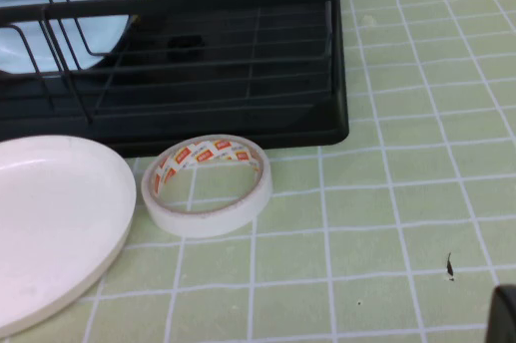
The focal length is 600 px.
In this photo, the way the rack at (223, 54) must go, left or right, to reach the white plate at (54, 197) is left.
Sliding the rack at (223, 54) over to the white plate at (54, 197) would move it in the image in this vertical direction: down.
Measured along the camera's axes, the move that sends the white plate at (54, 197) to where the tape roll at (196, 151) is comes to 3.9 in to the right, 1.3 in up and 0.7 in forward.
